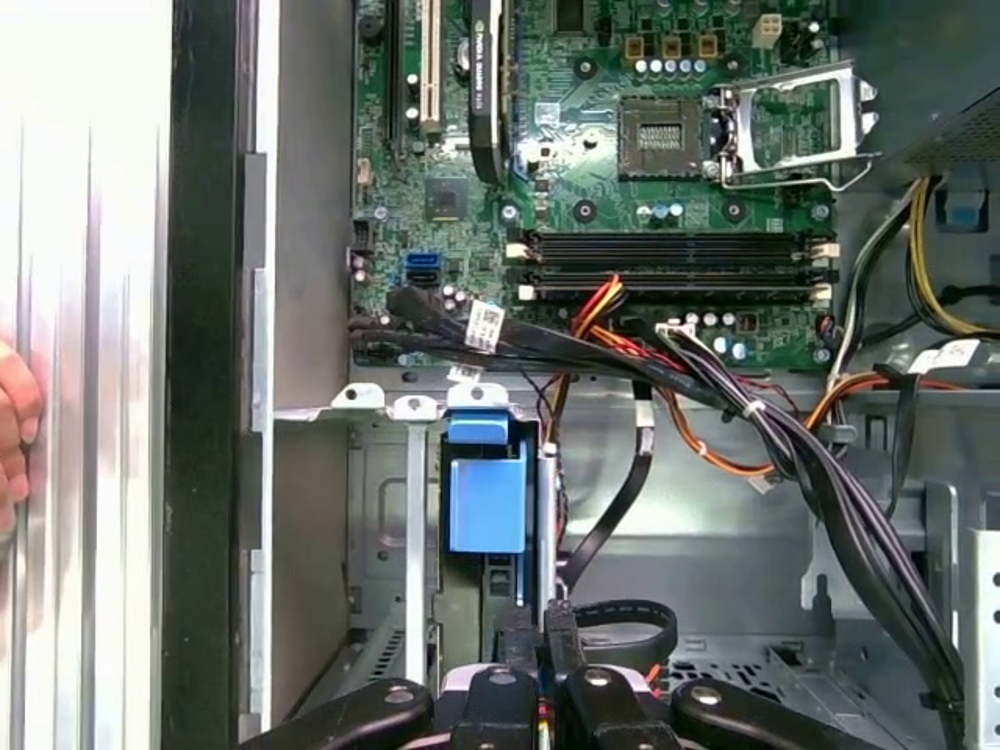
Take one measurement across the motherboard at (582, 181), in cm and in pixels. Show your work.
Real size ~ 23.6 cm
Endpoints: (354, 179), (825, 185)
Apparent size = sqrt((825 - 354)**2 + (185 - 179)**2) = 471 px
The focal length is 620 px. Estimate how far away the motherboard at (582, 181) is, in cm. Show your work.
Depth = focal length * real size / apparent size = 620 * 23.6 / 471 = 31.1 cm
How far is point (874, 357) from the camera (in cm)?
31.5
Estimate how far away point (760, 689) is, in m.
0.29
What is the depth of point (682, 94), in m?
0.31
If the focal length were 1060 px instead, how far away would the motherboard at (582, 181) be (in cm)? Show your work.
Depth = focal length * real size / apparent size = 1060 * 23.6 / 471 = 53.1 cm
